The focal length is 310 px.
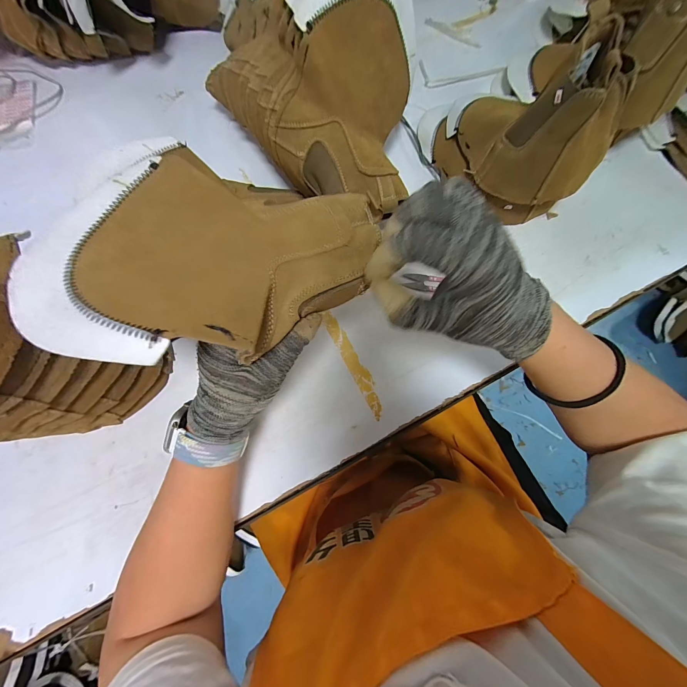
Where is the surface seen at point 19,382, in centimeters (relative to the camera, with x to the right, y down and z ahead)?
(-24.4, 3.0, 23.1)

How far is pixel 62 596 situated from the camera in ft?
1.03

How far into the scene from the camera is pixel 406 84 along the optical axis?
400 mm

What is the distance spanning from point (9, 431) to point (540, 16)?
100.7 cm

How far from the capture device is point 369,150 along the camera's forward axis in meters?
0.36

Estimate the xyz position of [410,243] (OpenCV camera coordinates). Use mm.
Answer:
(41, -61, 187)

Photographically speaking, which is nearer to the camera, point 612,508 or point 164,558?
point 612,508

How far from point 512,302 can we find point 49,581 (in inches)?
19.97

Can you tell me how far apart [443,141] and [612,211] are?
0.882 feet

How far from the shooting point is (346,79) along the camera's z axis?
0.34 metres

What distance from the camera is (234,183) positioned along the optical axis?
0.43m

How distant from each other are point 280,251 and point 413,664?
259mm

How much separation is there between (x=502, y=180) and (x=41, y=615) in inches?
27.27

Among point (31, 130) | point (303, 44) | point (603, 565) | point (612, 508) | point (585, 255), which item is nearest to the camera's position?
point (603, 565)

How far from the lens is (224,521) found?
0.949 feet

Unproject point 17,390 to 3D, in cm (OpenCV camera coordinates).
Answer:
(-24.7, 3.5, 23.3)

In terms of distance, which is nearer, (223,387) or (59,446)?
(223,387)

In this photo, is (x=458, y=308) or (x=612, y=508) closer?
(x=458, y=308)

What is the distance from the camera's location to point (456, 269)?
18.2 cm

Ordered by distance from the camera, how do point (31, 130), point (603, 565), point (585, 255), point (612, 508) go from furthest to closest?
point (31, 130) > point (585, 255) > point (612, 508) > point (603, 565)

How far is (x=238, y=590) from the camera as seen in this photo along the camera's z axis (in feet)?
2.72

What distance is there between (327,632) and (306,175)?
0.42 metres

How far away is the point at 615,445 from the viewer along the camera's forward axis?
0.859 ft
